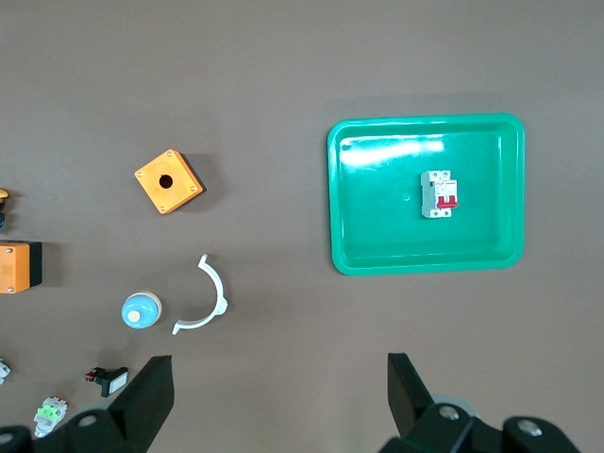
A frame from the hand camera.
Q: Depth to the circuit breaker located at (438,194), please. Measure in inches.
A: 22.7
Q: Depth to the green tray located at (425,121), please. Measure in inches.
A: 24.0
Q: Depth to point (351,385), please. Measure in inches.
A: 26.6
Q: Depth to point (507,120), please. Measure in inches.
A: 23.9
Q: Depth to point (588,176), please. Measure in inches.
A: 25.3
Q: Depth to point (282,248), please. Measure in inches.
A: 25.5
